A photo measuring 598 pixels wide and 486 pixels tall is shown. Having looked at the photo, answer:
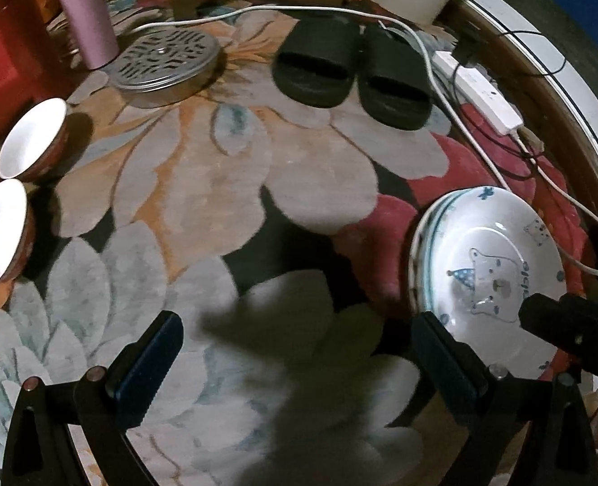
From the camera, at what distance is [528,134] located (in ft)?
1.202

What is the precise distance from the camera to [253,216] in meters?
0.231

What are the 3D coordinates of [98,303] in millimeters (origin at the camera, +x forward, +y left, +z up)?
(186, 169, -52)

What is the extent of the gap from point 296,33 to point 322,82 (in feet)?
0.248

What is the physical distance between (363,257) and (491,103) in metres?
0.353

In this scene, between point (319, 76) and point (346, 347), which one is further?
point (319, 76)

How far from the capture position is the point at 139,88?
0.734 ft

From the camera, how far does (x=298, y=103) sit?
0.922 feet

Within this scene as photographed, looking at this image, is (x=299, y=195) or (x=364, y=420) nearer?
(x=364, y=420)

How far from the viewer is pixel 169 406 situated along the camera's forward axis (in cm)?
17.1

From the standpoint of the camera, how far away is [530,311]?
0.094 metres

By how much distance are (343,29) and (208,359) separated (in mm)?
378

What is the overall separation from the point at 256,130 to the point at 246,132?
0.011 meters

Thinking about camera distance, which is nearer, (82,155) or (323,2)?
(82,155)

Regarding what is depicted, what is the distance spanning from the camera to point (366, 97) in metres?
0.280

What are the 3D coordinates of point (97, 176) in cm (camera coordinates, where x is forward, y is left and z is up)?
(22.0, 20.4, 6.5)

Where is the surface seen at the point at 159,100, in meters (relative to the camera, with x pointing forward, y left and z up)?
(0.246, 0.153, 0.155)

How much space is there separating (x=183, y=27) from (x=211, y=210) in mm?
346

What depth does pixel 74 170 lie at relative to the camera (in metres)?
0.219

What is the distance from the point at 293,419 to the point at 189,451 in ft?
0.294

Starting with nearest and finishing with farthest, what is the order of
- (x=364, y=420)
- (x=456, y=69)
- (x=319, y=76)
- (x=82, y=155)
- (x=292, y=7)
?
(x=364, y=420), (x=82, y=155), (x=319, y=76), (x=456, y=69), (x=292, y=7)

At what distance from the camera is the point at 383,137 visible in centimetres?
28.3

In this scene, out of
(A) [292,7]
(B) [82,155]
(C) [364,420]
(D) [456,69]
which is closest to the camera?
(C) [364,420]
